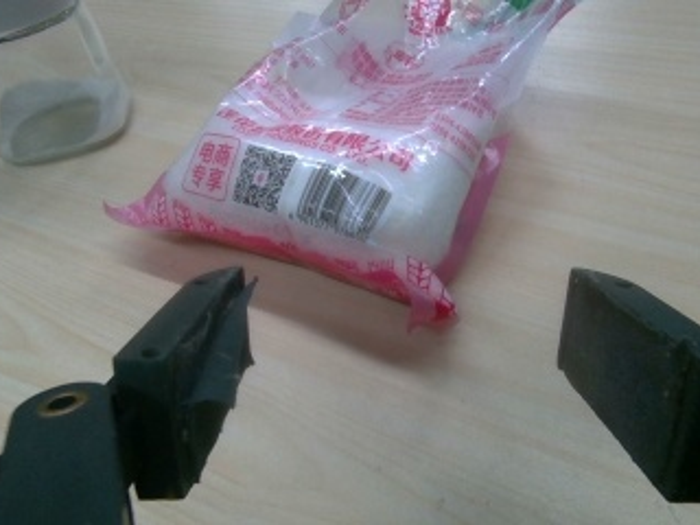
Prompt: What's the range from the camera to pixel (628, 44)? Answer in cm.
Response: 28.6 centimetres

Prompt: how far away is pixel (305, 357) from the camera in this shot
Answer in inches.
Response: 6.7 inches

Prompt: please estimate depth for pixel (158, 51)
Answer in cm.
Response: 35.0 centimetres

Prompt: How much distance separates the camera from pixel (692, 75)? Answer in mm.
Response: 258 millimetres

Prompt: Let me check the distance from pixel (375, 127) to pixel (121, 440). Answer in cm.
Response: 13.7 centimetres

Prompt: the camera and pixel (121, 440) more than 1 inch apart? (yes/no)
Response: yes

